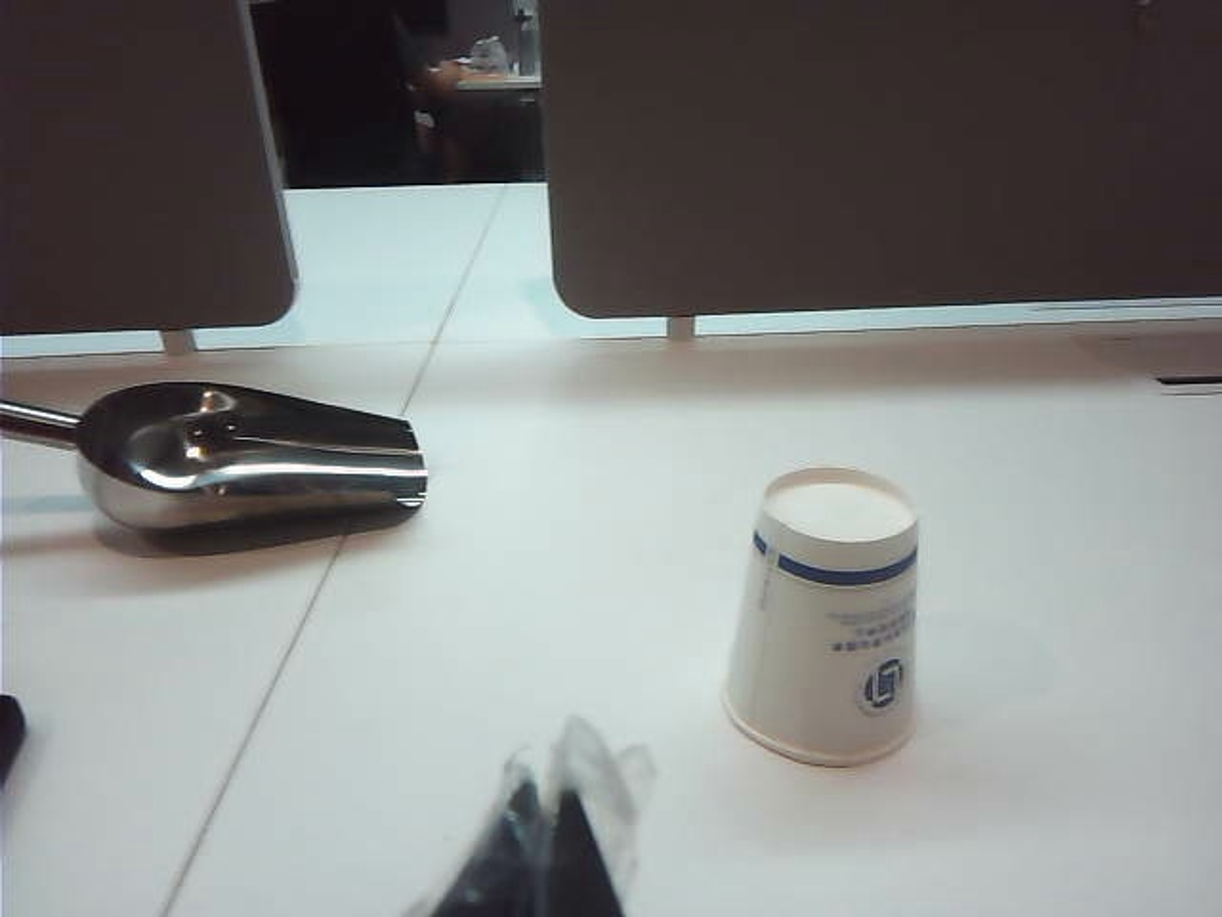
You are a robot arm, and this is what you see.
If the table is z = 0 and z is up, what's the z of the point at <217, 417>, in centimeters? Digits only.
3.9
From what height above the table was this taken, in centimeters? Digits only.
23.4
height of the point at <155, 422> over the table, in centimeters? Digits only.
4.4
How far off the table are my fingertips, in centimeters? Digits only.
15.7
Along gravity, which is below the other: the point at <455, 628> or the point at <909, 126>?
point at <455, 628>
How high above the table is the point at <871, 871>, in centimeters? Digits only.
0.0
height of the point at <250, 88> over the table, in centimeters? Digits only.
19.2
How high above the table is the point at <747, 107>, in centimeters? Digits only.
17.3
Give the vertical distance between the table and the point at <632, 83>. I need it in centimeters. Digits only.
19.0
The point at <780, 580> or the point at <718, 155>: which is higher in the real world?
point at <718, 155>
